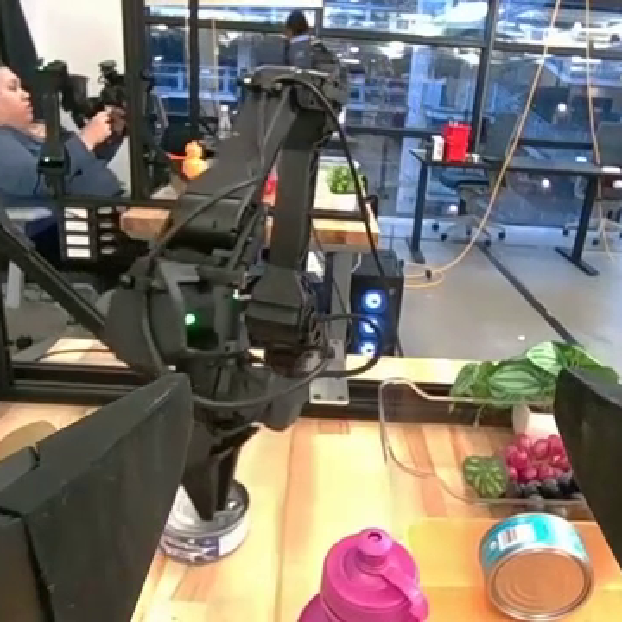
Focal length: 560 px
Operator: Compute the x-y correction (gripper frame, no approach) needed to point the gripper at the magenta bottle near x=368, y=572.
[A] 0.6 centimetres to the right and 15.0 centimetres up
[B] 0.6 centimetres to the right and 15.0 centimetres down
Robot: B
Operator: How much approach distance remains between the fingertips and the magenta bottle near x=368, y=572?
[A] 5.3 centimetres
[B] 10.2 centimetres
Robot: B
